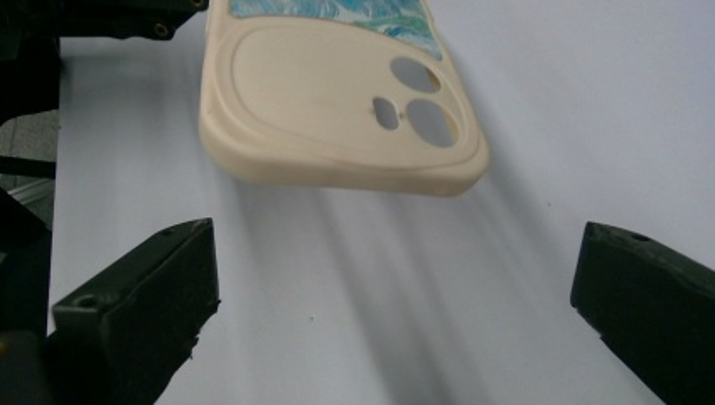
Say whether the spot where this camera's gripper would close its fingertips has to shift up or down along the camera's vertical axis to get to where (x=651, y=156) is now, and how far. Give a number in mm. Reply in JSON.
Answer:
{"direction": "up", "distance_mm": 29}

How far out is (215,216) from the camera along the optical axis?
21.3 cm

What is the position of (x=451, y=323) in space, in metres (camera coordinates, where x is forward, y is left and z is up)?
(0.160, -0.041, -0.053)

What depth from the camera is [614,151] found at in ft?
0.599

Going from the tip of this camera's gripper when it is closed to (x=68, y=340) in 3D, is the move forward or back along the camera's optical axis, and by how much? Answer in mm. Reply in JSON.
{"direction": "back", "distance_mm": 59}

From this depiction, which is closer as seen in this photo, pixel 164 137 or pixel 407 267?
pixel 407 267

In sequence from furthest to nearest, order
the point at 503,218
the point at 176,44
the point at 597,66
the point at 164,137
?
the point at 176,44, the point at 164,137, the point at 597,66, the point at 503,218

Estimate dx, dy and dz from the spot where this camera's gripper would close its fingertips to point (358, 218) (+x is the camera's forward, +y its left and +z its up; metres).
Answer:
(0.081, 0.008, -0.002)

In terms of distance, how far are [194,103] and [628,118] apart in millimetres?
270

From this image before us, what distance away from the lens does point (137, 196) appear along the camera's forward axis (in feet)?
0.764

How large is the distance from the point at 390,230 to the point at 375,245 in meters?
0.011

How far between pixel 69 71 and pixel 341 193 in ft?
0.954

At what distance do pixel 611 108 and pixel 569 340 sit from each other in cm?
12.6

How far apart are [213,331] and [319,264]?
2.42 inches

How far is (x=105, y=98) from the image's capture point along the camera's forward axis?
28.9cm

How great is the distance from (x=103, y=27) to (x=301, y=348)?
0.580 feet

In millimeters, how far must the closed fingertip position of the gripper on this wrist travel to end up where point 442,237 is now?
75

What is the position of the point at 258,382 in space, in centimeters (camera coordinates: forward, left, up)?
(16.4, 4.4, -8.1)

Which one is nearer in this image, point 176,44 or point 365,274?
point 365,274

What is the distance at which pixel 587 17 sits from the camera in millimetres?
227

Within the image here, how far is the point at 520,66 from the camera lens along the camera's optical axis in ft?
0.722

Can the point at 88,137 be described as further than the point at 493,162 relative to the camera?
Yes

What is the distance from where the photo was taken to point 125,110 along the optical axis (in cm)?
27.7

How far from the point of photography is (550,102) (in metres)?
0.204

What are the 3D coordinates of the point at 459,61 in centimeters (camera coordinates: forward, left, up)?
(23.1, -6.5, 8.9)

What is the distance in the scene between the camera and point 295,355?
16.7cm

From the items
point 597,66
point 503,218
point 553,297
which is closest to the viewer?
point 553,297
